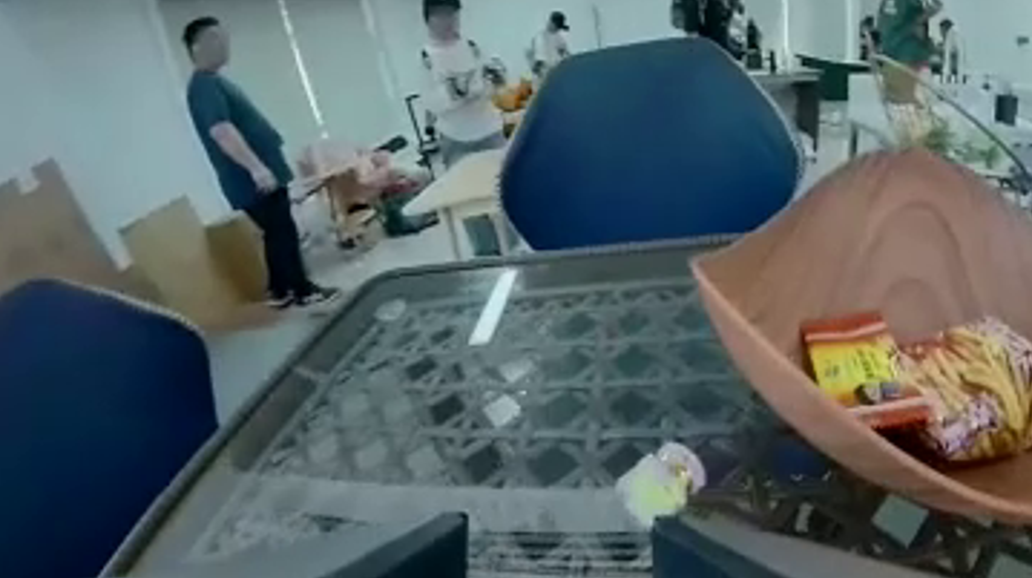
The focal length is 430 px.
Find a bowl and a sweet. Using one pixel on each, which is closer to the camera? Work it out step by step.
Bowl: at (906, 237), depth ≈ 22.6 cm
Sweet: at (662, 484), depth ≈ 16.7 cm
Comparison: 16.7 < 22.6
Closer: sweet
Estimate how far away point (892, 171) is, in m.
0.225
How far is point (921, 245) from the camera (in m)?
0.221
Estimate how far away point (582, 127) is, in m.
0.618
